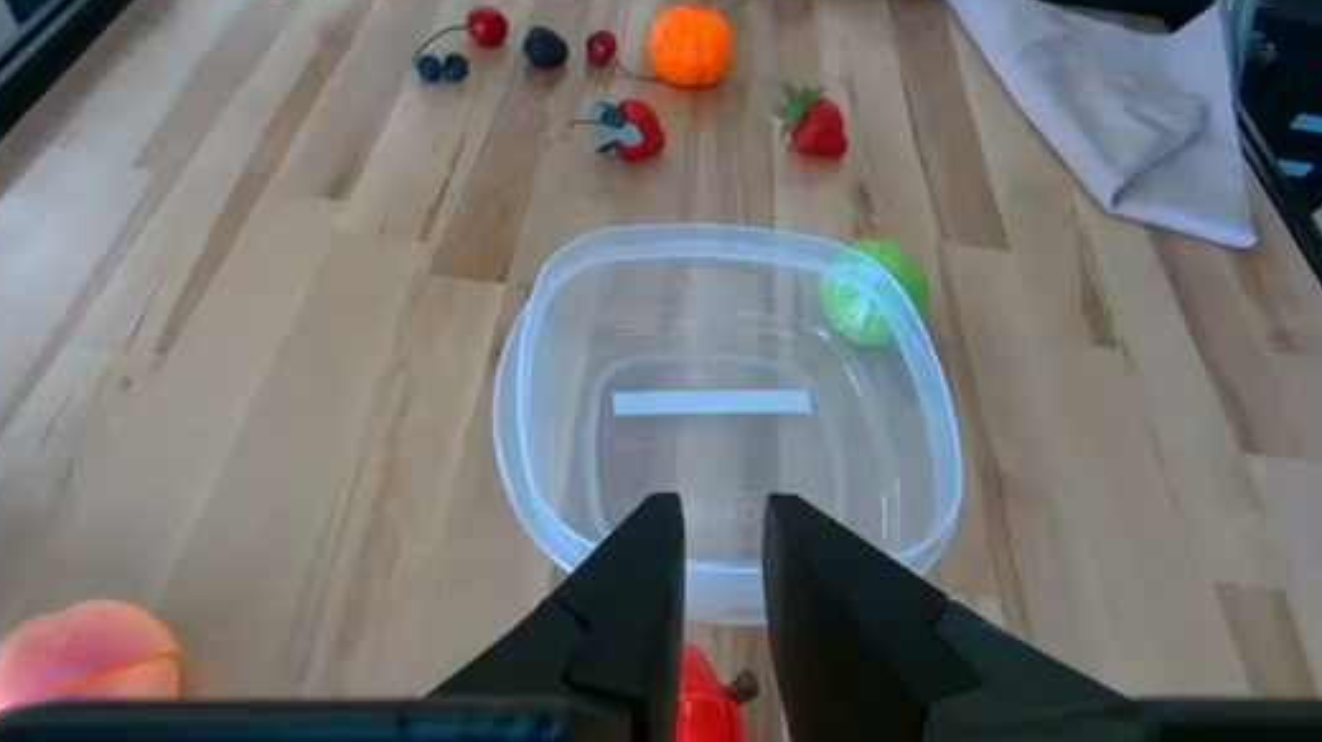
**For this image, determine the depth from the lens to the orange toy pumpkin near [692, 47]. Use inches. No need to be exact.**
It's roughly 19 in from the lens.

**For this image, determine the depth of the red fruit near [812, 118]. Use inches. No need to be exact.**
It's roughly 18 in from the lens.

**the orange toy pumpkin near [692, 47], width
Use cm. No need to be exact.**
roughly 5 cm

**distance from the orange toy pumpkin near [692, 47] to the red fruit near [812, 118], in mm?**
approx 87 mm

